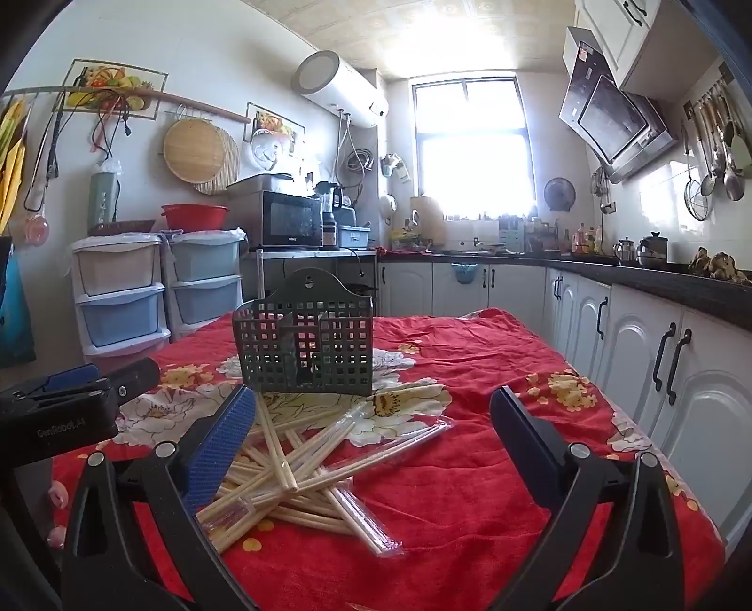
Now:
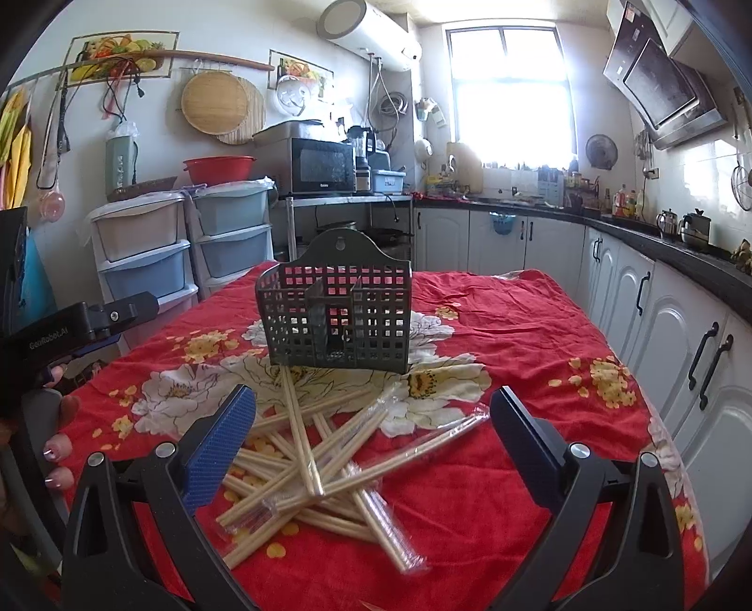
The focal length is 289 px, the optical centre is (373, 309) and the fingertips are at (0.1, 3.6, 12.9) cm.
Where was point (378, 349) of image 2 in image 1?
[344, 375]
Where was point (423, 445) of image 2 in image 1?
[390, 449]
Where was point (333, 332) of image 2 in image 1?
[302, 365]
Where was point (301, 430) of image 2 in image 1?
[275, 439]
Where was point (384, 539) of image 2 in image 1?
[358, 527]
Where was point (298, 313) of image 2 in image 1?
[270, 342]
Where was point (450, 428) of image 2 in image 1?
[414, 435]
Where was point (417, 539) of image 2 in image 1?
[390, 527]
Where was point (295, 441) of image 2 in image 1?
[269, 448]
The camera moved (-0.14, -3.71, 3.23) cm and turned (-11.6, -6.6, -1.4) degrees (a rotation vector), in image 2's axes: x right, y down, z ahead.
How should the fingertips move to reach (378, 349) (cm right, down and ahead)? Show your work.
Match in image 1: (344, 375)
Lens distortion: small
With the camera's turn undone = (344, 375) rotated by (11.6, 6.6, 1.4) degrees = (377, 315)
Parallax in y = 315 - 349 = -34 px
Pixels from centre = 315 - 309 = 6 px
Depth = (focal length * move down - pixels from centre * move ahead) / parallax = (289 * (-3.71) - 6 * 3.23) / (-34) = (-1072.19 - 19.38) / (-34) = -1091.57 / (-34) = 32.1 cm
Right of the camera = (x - centre x) * depth / focal length = (378 - 373) * 32.1 / 289 = 0.6 cm
Down from the camera = (y - centre y) * depth / focal length = (349 - 309) * 32.1 / 289 = 4.4 cm
Offset = (right, down, depth) - fingertips = (0.6, 4.4, 32.1) - (0.1, 3.6, 12.9) = (0.5, 0.8, 19.2) cm
Between the fingers? no
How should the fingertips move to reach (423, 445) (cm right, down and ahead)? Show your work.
Match in image 1: (390, 449)
Lens distortion: small
With the camera's turn undone = (390, 449) rotated by (11.6, 6.6, 1.4) degrees = (419, 384)
Parallax in y = 384 - 445 = -61 px
Pixels from centre = 384 - 309 = 75 px
Depth = (focal length * move down - pixels from centre * move ahead) / parallax = (289 * (-3.71) - 75 * 3.23) / (-61) = (-1072.19 - 242.25) / (-61) = -1314.44 / (-61) = 21.5 cm
Right of the camera ≈ 4.1 cm
Down from the camera ≈ 11.1 cm
Offset = (right, down, depth) - fingertips = (4.1, 11.1, 21.5) - (0.1, 3.6, 12.9) = (4.0, 7.5, 8.6) cm
Between the fingers? no
